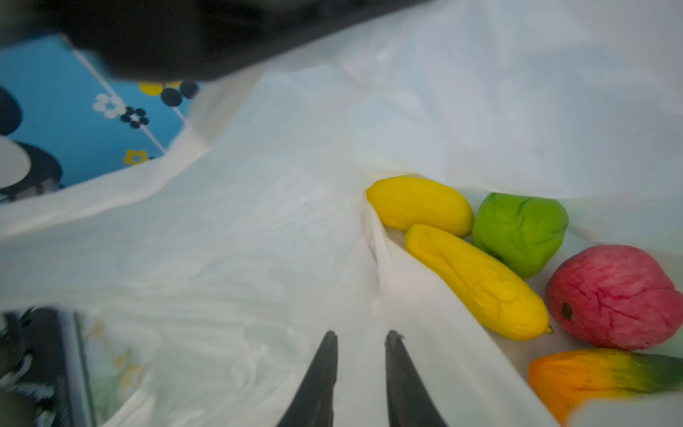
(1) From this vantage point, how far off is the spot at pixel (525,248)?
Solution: 18.7 centimeters.
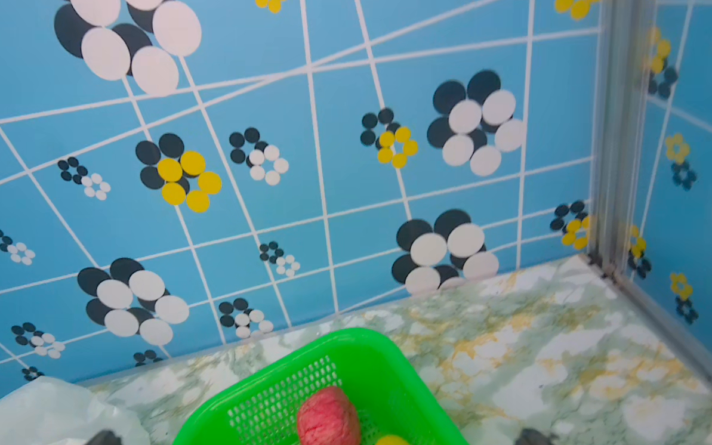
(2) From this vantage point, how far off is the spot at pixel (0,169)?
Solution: 48.9 centimeters.
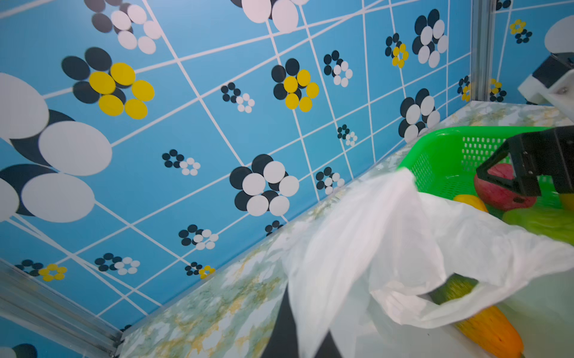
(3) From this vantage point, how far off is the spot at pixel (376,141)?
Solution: 58.3 centimeters.
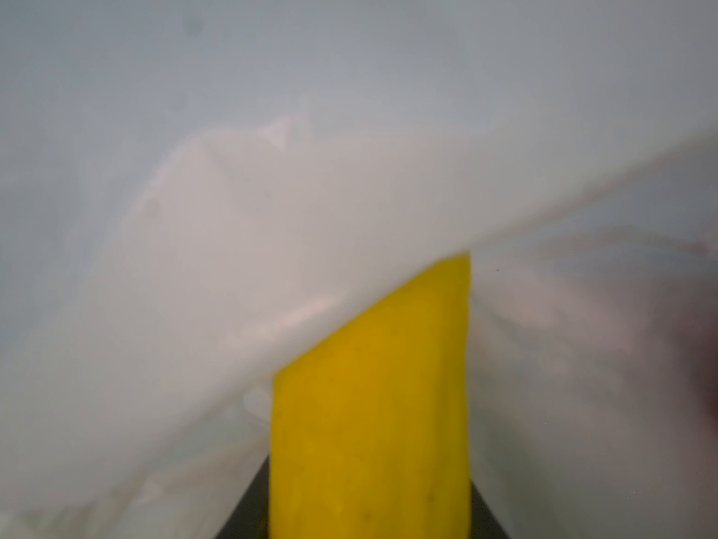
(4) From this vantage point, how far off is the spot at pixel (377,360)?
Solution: 6.5 centimeters.
